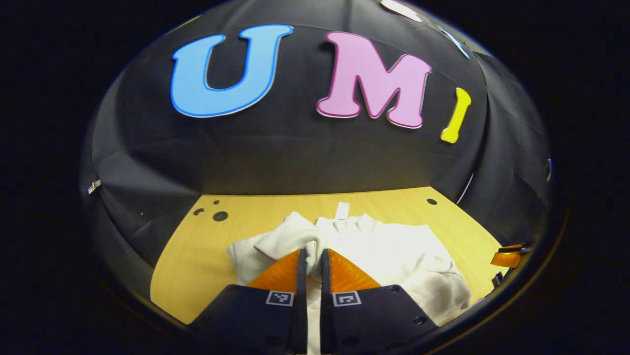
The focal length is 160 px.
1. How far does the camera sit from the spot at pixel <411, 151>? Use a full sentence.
The distance from the camera to the spot at pixel <411, 151> comes out to 0.487 metres.
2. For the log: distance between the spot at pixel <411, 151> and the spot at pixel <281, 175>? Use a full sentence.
The estimated distance from the spot at pixel <281, 175> to the spot at pixel <411, 151> is 0.472 metres.
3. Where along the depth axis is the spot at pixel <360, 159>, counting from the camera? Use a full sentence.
In camera coordinates, the spot at pixel <360, 159> has a depth of 0.491 metres.
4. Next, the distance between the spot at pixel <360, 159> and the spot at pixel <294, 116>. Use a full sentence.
The spot at pixel <360, 159> and the spot at pixel <294, 116> are 0.257 metres apart.
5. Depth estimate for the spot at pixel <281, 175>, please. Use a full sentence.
The spot at pixel <281, 175> is at a depth of 0.500 metres.
